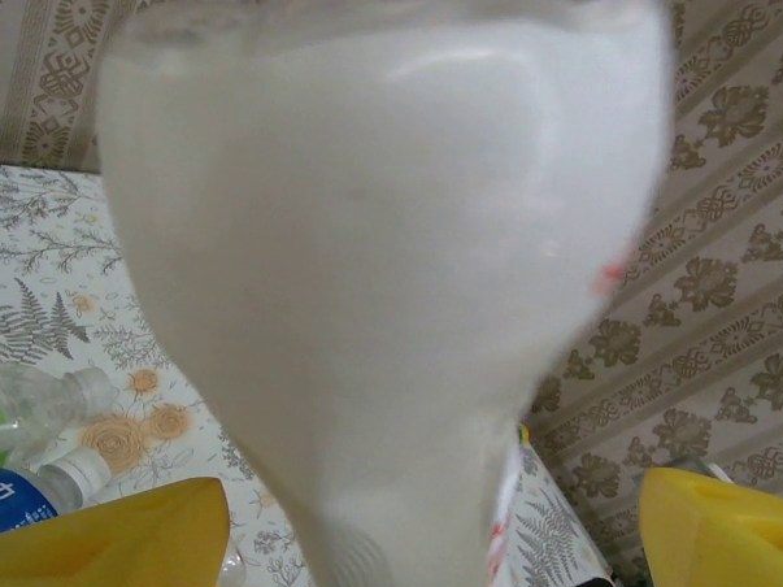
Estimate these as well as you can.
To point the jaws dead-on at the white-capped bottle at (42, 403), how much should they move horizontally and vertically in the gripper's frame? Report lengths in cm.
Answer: 25 cm to the left / 12 cm down.
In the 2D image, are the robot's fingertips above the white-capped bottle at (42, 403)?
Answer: No.
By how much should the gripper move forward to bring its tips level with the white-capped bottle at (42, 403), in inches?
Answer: 8 in.
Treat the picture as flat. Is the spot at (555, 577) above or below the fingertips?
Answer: Below.
